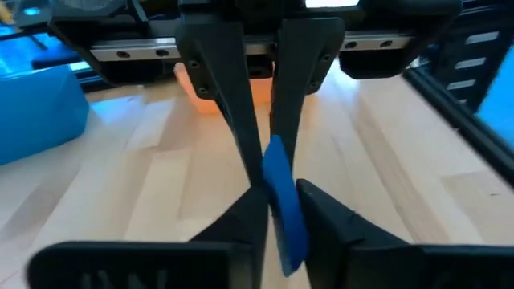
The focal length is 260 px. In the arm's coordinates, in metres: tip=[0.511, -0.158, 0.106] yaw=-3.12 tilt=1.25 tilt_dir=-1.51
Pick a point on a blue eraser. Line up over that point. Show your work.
Blue eraser: pixel (277, 173)
Spot straight below the gripper: (283, 192)
Gap right in the picture ≈ -0.001 m
Gap up in the picture ≈ -0.003 m
Picture right, in the arm's axes = (cos(yaw), sin(yaw)) = (cos(-3.12), sin(-3.12)) = (-1.000, -0.022)
Picture up, in the arm's axes = (-sin(yaw), cos(yaw)) = (0.022, -1.000)
Move = gap right × picture right + gap up × picture up = -0.001 × (-1.000, -0.022) + (-0.003) × (0.022, -1.000) = (0.001, 0.003) m
New position = tip + move = (0.511, -0.158) + (0.001, 0.003) = (0.512, -0.155) m
Length of the move = √(0.001² + 0.003²) = 0.003 m
Lined up before moving (within 0.02 m)? 0.003 < 0.02, so yes
